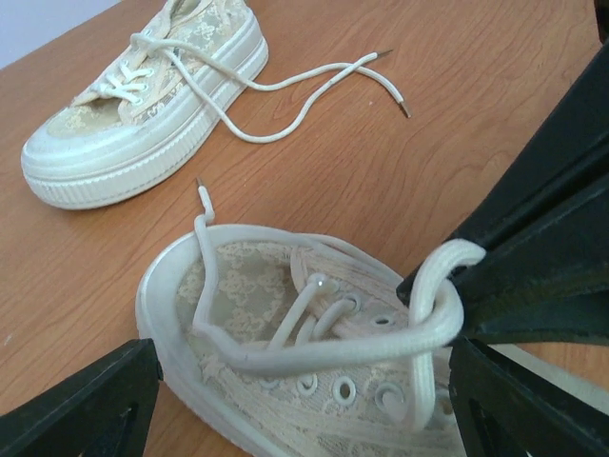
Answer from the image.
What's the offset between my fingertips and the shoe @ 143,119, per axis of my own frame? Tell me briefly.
About 4.5 inches to the left, 1.3 inches up and 7.8 inches forward.
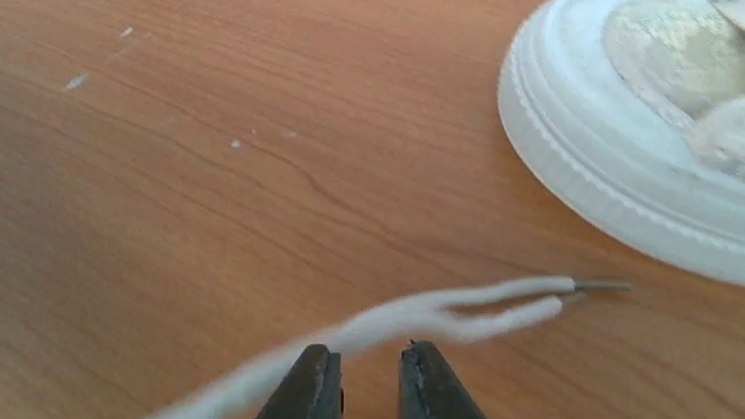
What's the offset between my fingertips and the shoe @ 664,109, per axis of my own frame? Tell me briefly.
About 3.7 inches to the right, 0.5 inches up and 3.9 inches forward.
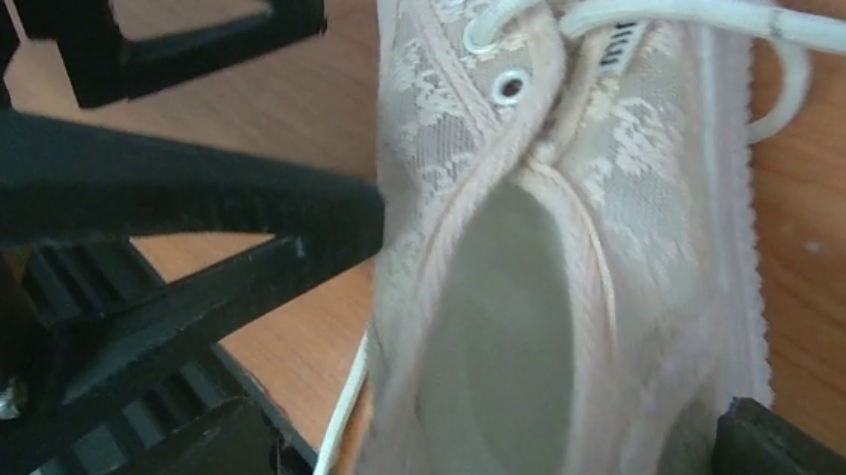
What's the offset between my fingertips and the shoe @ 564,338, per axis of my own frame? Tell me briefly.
About 0.5 inches to the right, 0.5 inches up and 0.3 inches forward.
